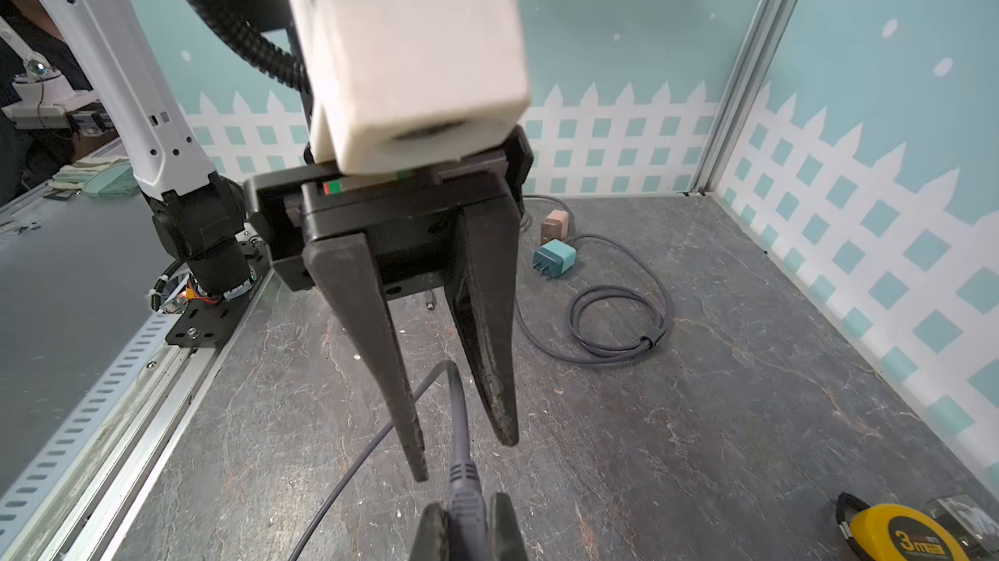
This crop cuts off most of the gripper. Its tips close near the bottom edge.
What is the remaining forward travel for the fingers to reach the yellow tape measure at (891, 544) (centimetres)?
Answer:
About 11.0 cm along the axis.
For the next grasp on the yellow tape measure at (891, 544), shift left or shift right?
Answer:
That's right.
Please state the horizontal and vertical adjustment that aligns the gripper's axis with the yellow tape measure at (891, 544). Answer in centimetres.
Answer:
Move the gripper 29.8 cm right and 16.1 cm down.
